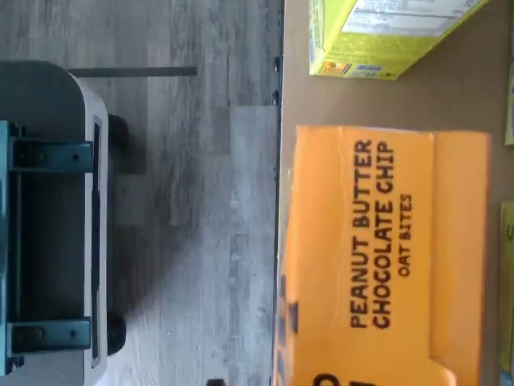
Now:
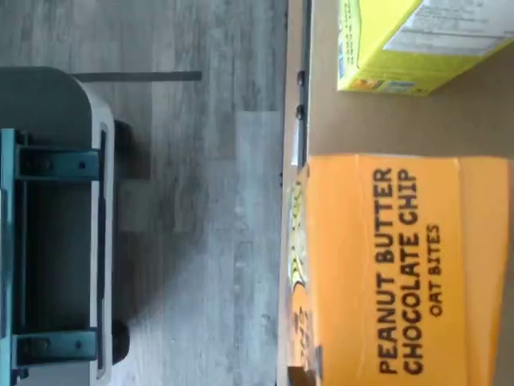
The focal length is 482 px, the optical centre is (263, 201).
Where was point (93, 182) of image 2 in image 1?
[87, 174]
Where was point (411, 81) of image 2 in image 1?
[377, 64]
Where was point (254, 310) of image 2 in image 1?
[250, 303]
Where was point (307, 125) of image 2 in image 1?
[281, 110]
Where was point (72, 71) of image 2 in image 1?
[68, 66]
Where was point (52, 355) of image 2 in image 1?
[47, 343]
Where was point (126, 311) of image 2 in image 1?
[123, 305]
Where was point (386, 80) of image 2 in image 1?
[354, 64]
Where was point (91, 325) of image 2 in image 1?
[86, 314]
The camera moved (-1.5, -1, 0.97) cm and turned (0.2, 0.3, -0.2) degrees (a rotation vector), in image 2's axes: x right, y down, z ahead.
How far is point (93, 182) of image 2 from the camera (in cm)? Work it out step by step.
Same point in image 1: (87, 174)
Lens distortion: small
Corrected for the turn = (87, 174) rotated by (-0.2, -0.3, 0.2) degrees = (84, 175)
Parallax in x = 84 - 93 = -9 px, too small to triangulate
Depth ~ 66.5 cm
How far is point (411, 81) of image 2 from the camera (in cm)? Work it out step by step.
Same point in image 1: (377, 64)
Lens distortion: small
Corrected for the turn = (377, 64) rotated by (-0.2, -0.3, 0.2) degrees = (375, 66)
Parallax in x = 375 - 411 = -36 px
Pixels from centre = 375 - 263 = 112 px
Depth = (focal length * move right - pixels from centre * move ahead) / parallax = (482 * (-1.5) - 112 * 0.97) / (-36) = (-723 - 108.64) / (-36) = -831.64 / (-36) = 23.1 cm
